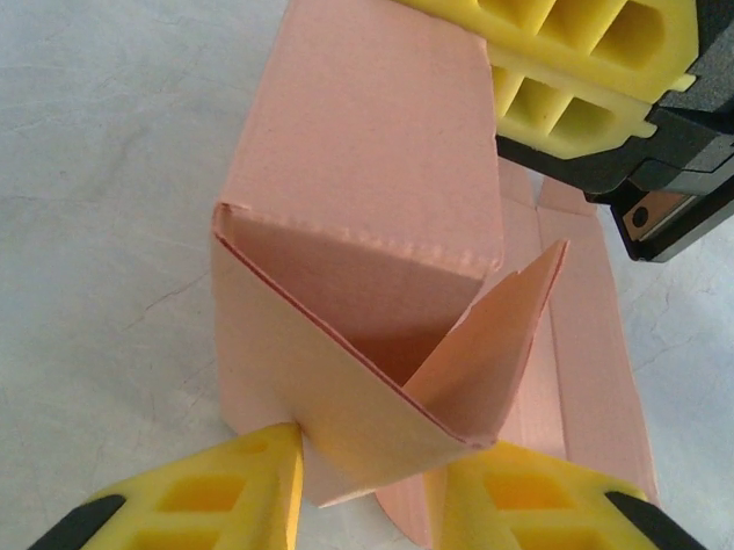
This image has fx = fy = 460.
1. Seen from the camera, which is farther off, the paper box at (355, 229) or the surface at (727, 414)?
the surface at (727, 414)
2. Seen from the camera, which is farther off, the surface at (318, 529) or the surface at (202, 179)?
the surface at (202, 179)
3. Seen from the camera, which is farther off, the surface at (623, 299) or the surface at (128, 230)?
the surface at (623, 299)
